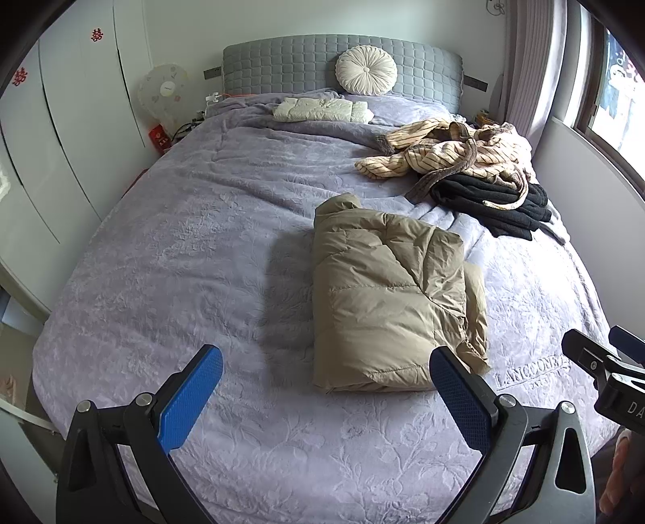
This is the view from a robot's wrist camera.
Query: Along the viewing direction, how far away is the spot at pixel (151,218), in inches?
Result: 20in.
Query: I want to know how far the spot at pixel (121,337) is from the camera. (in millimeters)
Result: 342mm.
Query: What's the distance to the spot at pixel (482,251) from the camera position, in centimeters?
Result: 43cm.
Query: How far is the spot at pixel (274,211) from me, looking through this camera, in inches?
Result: 20in.
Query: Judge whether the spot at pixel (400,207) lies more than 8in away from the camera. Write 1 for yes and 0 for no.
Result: 1
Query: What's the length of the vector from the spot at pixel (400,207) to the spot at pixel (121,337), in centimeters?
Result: 63cm.
